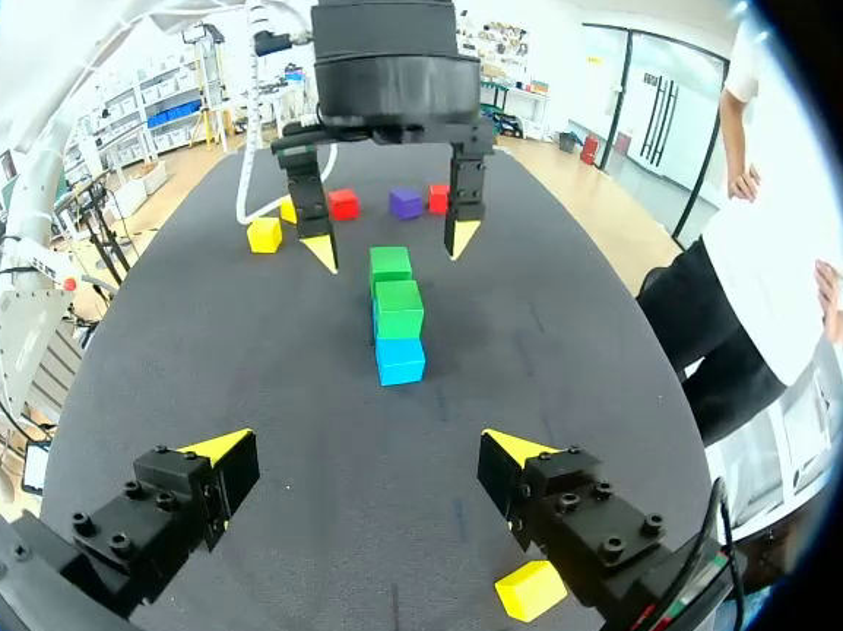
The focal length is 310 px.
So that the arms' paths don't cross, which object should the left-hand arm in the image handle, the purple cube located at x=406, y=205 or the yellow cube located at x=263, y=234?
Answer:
the yellow cube
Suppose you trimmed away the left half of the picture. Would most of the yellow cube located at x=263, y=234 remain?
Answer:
no
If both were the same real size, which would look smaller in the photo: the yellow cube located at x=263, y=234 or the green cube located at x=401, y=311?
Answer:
the yellow cube
